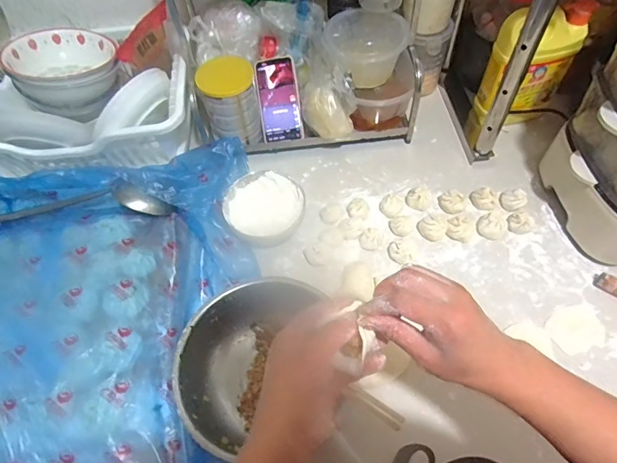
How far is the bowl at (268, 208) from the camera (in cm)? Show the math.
Edge pixels: (221, 208), (304, 208)
Actual size across the line of sight ≈ 14.4 cm
Size in pixels = 304 − 221 = 83 px
Focal length ≈ 430 px
Distance from the camera = focal length × actual size / size in pixels = 430 × 14.4 / 83 = 74.6 cm
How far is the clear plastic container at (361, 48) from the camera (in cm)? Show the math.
Edge pixels: (324, 37), (409, 37)
Actual size across the line of sight ≈ 15.2 cm
Size in pixels = 409 − 324 = 85 px
Distance from the camera = focal length × actual size / size in pixels = 430 × 15.2 / 85 = 76.9 cm
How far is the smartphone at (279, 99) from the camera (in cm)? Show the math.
Edge pixels: (272, 57), (285, 140)
Actual size across the line of sight ≈ 16.1 cm
Size in pixels = √((285 − 272)² + (140 − 57)²) = 84 px
Distance from the camera = focal length × actual size / size in pixels = 430 × 16.1 / 84 = 82.4 cm
